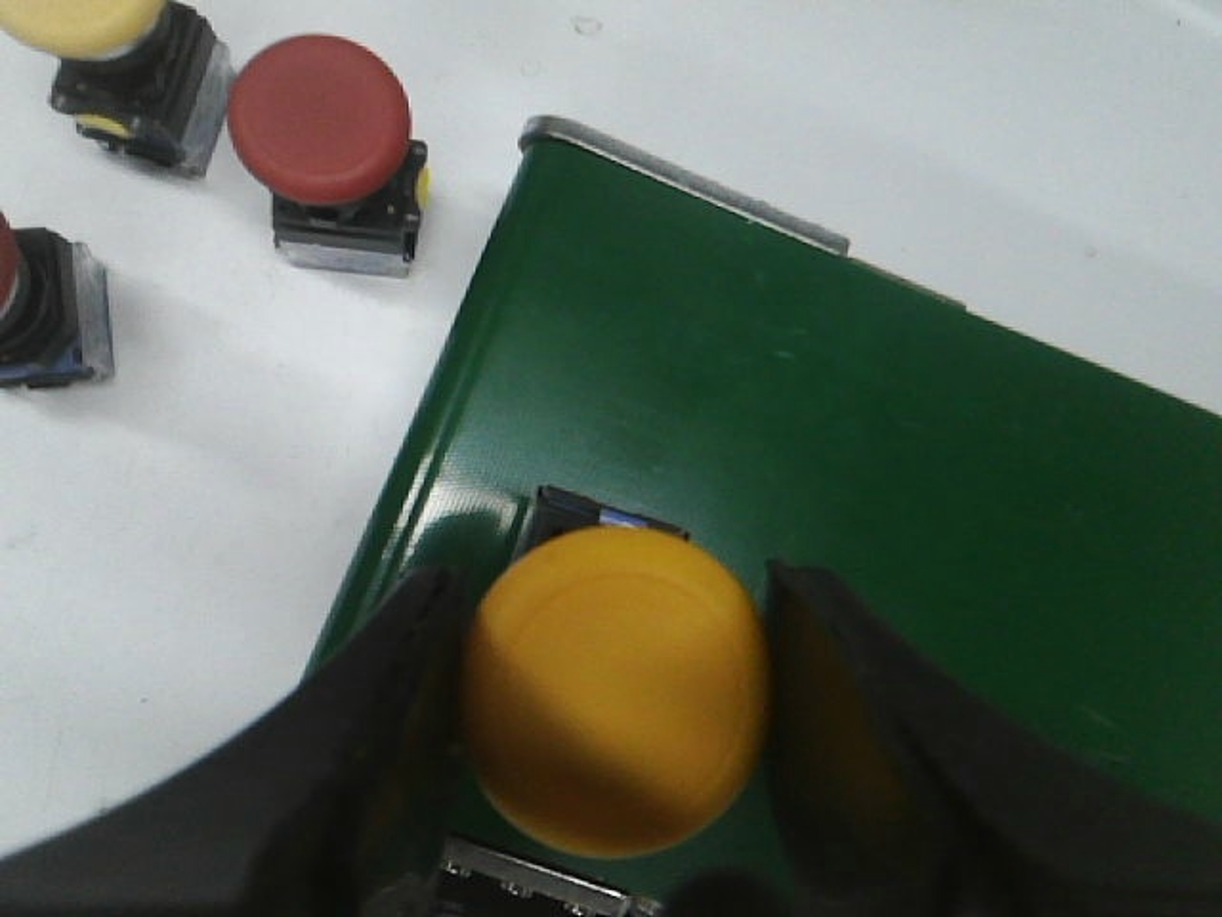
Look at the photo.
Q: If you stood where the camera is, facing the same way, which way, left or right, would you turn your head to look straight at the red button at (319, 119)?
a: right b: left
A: b
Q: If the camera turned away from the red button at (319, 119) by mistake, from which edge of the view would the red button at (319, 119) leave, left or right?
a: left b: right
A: a
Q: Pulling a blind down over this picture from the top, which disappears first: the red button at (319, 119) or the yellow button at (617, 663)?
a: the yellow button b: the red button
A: b
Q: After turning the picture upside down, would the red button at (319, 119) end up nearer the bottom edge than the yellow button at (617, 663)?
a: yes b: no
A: a
